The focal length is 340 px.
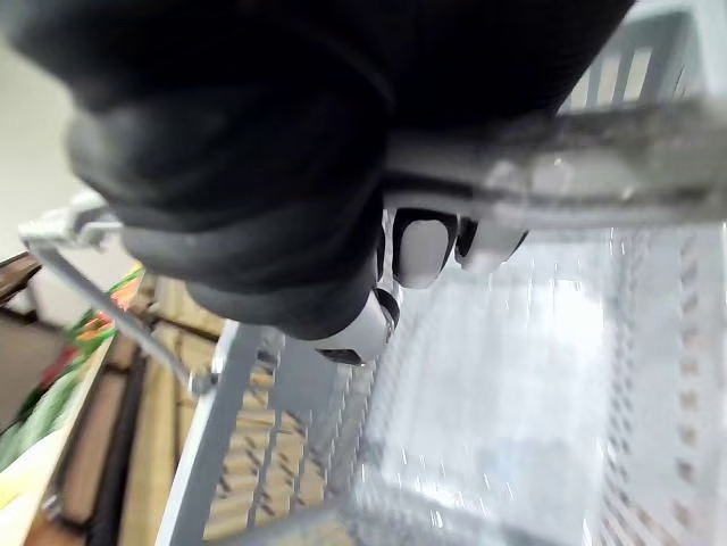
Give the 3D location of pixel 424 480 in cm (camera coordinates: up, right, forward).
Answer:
(-16.8, 6.0, 29.7)

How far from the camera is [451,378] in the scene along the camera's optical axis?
310 mm

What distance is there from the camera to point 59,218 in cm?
11.8

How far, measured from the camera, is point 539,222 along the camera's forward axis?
6.5 cm

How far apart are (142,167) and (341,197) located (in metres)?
0.028

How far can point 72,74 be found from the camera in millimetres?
39

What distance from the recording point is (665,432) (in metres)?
0.154

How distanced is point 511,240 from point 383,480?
0.957ft

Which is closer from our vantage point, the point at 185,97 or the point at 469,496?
the point at 185,97

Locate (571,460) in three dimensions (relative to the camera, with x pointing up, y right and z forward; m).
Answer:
(-0.126, 0.158, 0.249)

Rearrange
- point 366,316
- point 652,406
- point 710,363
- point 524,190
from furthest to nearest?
point 652,406, point 710,363, point 366,316, point 524,190

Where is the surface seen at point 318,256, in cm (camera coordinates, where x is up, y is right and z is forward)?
(0.5, -0.6, 6.1)

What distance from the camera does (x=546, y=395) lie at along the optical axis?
0.275 metres

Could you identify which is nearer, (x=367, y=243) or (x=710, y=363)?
(x=367, y=243)

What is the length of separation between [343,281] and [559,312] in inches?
10.85

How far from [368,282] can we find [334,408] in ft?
0.815

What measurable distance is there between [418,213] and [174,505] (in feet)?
0.618

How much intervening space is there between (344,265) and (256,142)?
0.092ft

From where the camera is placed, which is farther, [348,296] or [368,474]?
[368,474]

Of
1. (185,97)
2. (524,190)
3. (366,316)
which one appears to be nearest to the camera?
(185,97)

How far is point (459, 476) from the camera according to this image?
11.22 inches

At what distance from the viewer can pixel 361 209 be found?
0.062 meters

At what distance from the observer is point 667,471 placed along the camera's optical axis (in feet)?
0.480
